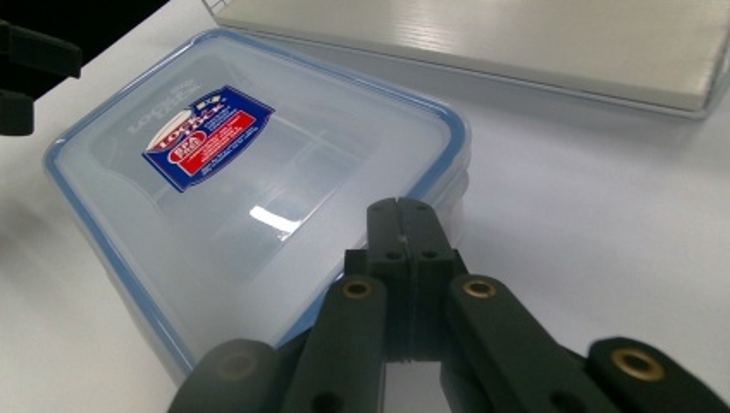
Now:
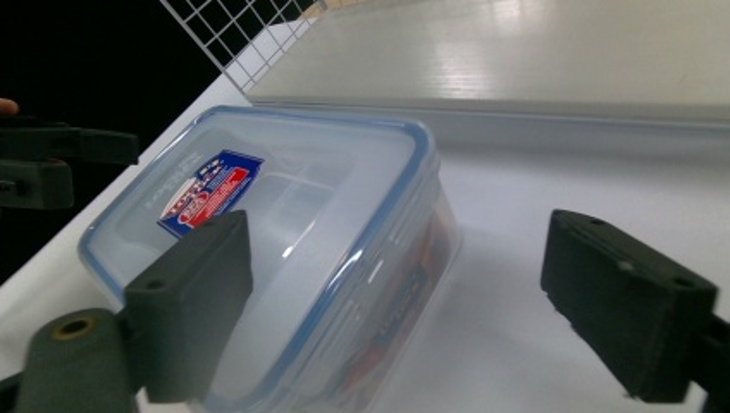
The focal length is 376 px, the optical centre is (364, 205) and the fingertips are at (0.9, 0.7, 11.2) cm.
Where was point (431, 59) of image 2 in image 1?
[412, 10]
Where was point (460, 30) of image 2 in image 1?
out of view
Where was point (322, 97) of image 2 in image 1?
[298, 30]
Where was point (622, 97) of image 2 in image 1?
[575, 70]
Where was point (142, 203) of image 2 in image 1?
[123, 126]
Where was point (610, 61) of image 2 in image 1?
[570, 37]
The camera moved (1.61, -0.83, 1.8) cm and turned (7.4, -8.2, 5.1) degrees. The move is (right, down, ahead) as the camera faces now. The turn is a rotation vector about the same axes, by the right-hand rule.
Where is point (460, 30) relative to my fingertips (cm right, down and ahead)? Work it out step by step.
Same point in image 1: out of view, so can't triangulate
Depth: about 27.4 cm
Right of the camera: about 7.1 cm
Down from the camera: about -12.9 cm
Offset = (right, down, depth) - fingertips = (7.1, -12.9, 27.4) - (0.9, 0.7, 11.2) = (6.2, -13.6, 16.2) cm
Between the fingers? no
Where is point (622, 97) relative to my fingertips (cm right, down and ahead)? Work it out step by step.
Same point in image 1: (575, 70)
Lens distortion: small
Corrected for the turn = (575, 70) rotated by (-7.4, 8.2, -5.1) degrees = (629, 92)
Parallax in x = 629 - 622 = 7 px, too small to triangulate
Depth: about 17.3 cm
Right of the camera: about 12.0 cm
Down from the camera: about -5.1 cm
Offset = (right, down, depth) - fingertips = (12.0, -5.1, 17.3) - (0.9, 0.7, 11.2) = (11.1, -5.8, 6.1) cm
Between the fingers? no
